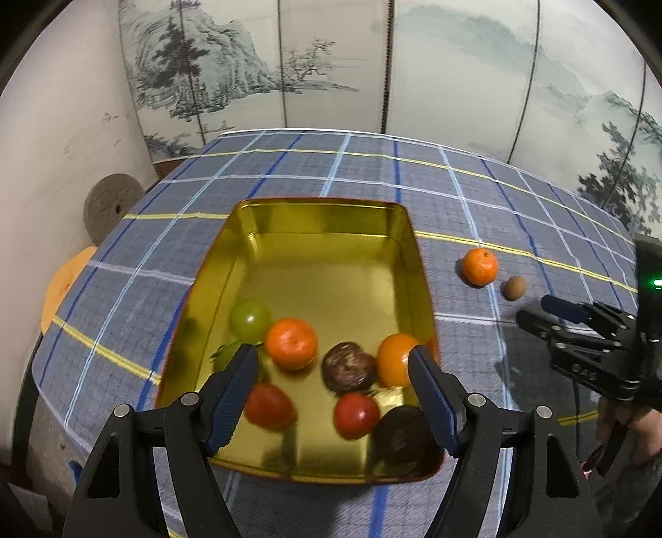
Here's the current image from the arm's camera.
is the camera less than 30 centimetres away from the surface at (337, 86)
No.
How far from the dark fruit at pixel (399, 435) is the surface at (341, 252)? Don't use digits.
Eighteen centimetres.
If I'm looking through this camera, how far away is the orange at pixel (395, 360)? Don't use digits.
Sixteen centimetres.
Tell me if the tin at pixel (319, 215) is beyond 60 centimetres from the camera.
No.
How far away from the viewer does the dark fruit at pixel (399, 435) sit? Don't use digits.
Thirteen centimetres.
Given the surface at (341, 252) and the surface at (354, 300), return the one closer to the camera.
The surface at (354, 300).
